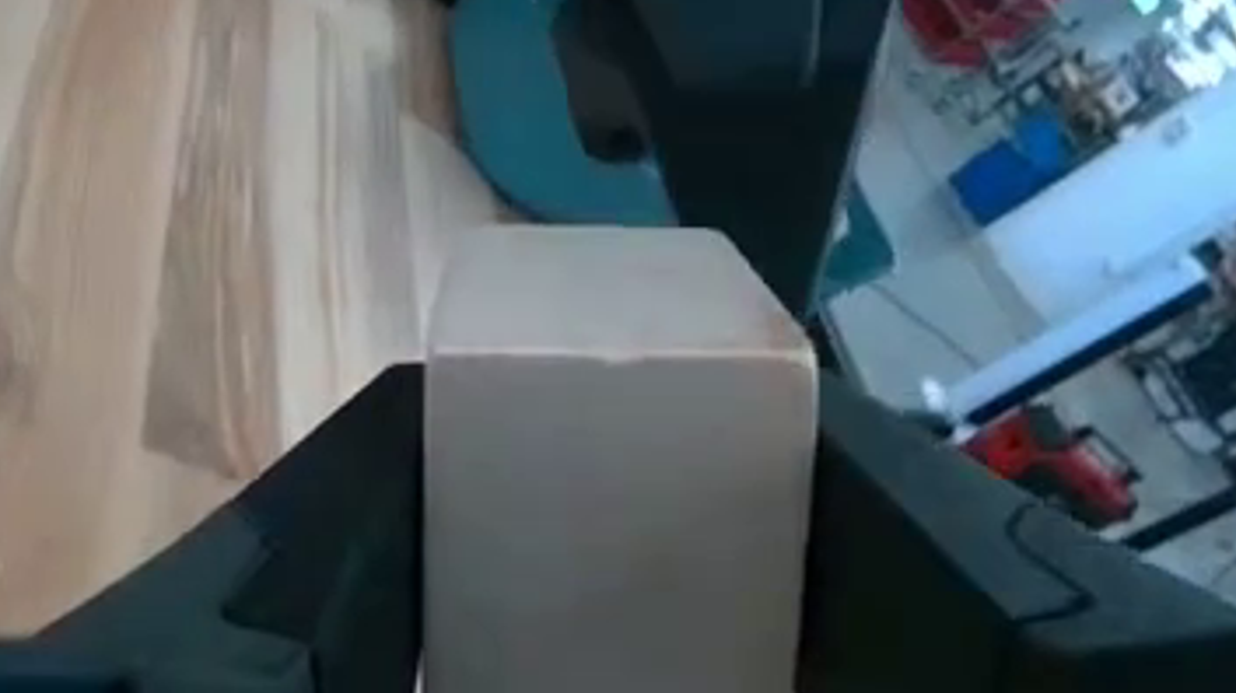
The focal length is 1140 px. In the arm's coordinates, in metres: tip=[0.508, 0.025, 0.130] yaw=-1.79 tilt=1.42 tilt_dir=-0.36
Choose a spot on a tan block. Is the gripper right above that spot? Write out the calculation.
Tan block: pixel (614, 477)
Where the gripper would land: (580, 406)
Offset right in the image ~ -0.008 m (measured parallel to the ground, though from here the point appears right of the landing spot)
Offset up in the image ~ -0.021 m
Image right, in the arm's axes = (cos(yaw), sin(yaw)) = (cos(-1.79), sin(-1.79)) = (-0.217, -0.976)
Image up, in the arm's axes = (-sin(yaw), cos(yaw)) = (0.976, -0.217)
Move = offset right * image right + offset up * image up = -0.008 * (-0.217, -0.976) + (-0.021) * (0.976, -0.217) = (-0.019, 0.012) m
Target = tip + move = (0.508, 0.025) + (-0.019, 0.012) = (0.489, 0.037) m
Distance to move = sqrt((-0.019)**2 + 0.012**2) = 0.022 m
Lined up (within 0.02 m)? 0.022 >= 0.02, so no
